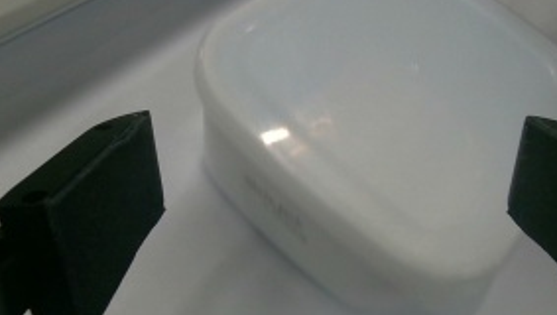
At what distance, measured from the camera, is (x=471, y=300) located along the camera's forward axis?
6.79 inches

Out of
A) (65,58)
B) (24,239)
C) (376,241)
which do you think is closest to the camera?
(24,239)

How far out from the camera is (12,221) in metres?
0.068

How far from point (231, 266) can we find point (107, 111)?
86 mm

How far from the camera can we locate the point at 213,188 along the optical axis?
179 mm

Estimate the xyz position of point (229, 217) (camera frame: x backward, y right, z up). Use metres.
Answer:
(-0.173, -0.019, -0.024)

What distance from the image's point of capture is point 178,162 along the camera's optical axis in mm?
182

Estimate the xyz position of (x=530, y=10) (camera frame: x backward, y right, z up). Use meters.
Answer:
(-0.282, 0.175, 0.102)

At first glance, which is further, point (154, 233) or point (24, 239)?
point (154, 233)

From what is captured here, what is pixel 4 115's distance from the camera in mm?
179

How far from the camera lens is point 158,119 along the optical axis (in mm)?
191

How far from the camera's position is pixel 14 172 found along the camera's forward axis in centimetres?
16.8

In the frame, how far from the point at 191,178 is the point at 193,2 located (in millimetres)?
105

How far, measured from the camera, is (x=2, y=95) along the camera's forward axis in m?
0.184

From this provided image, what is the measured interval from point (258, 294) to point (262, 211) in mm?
32

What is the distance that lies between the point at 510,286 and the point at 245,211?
0.118 meters

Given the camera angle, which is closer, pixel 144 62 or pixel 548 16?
pixel 144 62

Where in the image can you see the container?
[392, 107]
